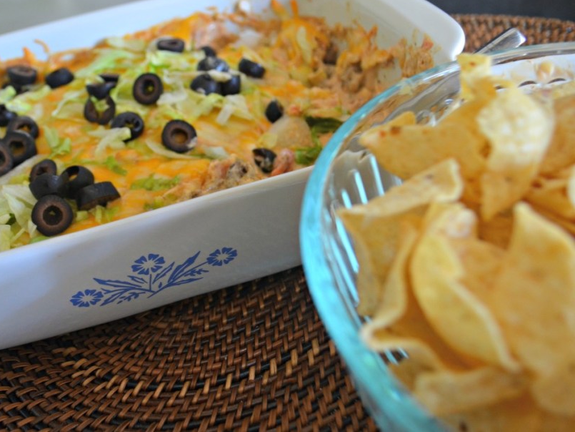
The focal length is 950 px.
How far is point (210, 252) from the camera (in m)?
0.442
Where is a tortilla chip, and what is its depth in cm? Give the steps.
Location: (388, 224)
Opposite edges: (358, 309), (448, 159)
Size in pixels = sqrt((448 - 358)**2 + (309 - 159)**2) = 175 px
Real size ~ 6.3 cm
Depth = focal length * real size / size in pixels = 950 * 6.3 / 175 = 34.2 cm
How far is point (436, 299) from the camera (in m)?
0.313
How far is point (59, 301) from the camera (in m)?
0.431
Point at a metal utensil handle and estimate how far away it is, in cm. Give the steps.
Location: (504, 41)
Opposite edges: (476, 51), (523, 34)
Size in pixels = sqrt((523 - 476)**2 + (51 - 34)**2) = 50 px
Real size ~ 2.6 cm
Depth = focal length * real size / size in pixels = 950 * 2.6 / 50 = 49.4 cm
